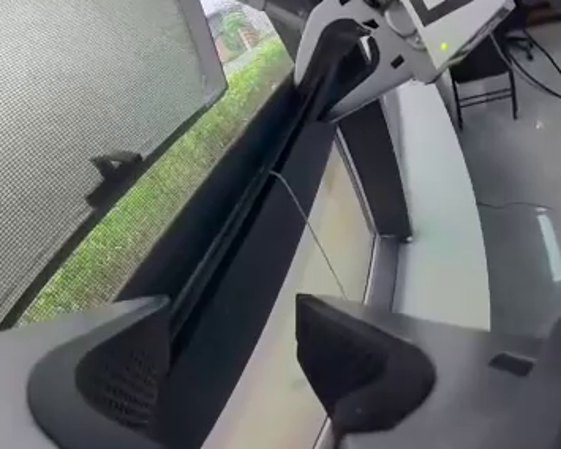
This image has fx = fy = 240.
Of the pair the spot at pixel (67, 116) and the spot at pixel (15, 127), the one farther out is the spot at pixel (67, 116).
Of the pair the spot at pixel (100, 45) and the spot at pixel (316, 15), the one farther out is the spot at pixel (100, 45).
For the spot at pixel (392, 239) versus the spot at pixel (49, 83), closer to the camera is the spot at pixel (49, 83).
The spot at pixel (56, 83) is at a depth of 0.220 meters.
